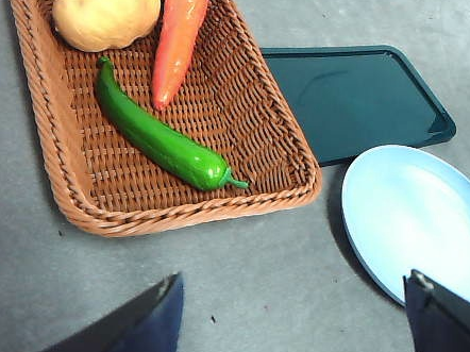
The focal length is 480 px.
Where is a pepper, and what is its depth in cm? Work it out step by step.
Location: (175, 152)
Edge pixels: (97, 81), (220, 187)
Apparent size = √((220 − 97)² + (187 − 81)²) = 162 px
Real size ≈ 13.6 cm
Depth = focal length × real size / apparent size = 480 × 13.6 / 162 = 40.3 cm
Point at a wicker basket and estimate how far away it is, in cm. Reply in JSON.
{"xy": [230, 104], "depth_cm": 44.6}
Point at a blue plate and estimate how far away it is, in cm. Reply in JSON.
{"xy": [417, 215], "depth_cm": 50.2}
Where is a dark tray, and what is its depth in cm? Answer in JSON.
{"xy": [359, 98], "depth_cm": 57.0}
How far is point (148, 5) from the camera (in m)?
0.424
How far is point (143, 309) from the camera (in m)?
0.105
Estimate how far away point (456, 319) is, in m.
0.100
